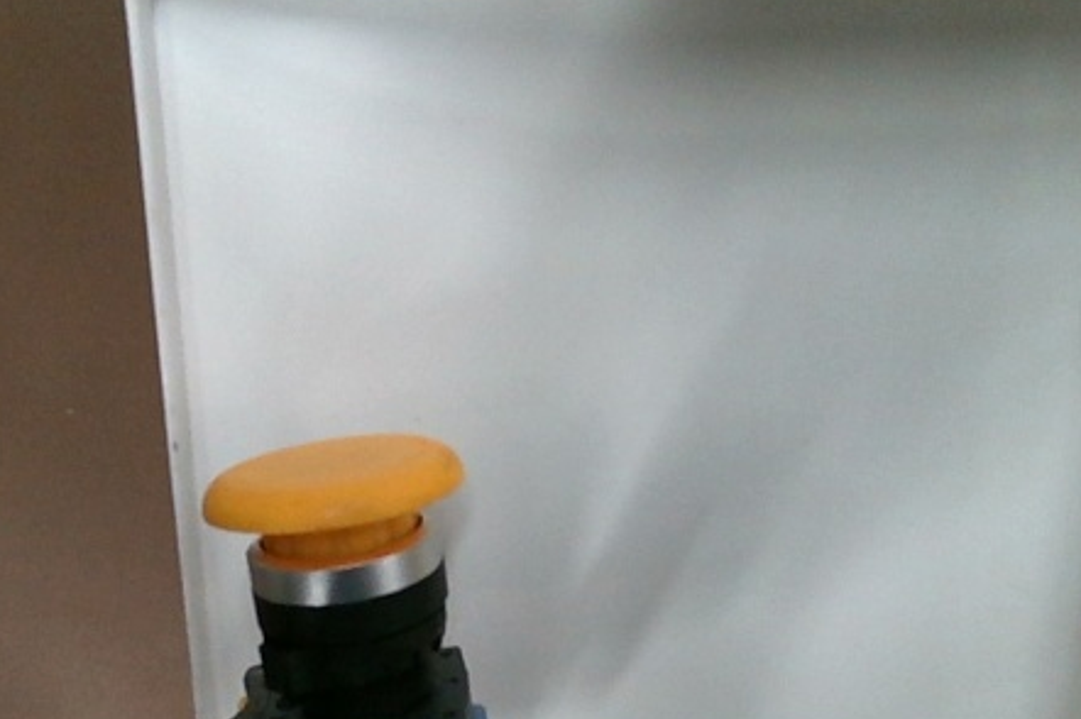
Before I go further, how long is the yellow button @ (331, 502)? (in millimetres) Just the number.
41
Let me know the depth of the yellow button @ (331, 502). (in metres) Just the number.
0.142
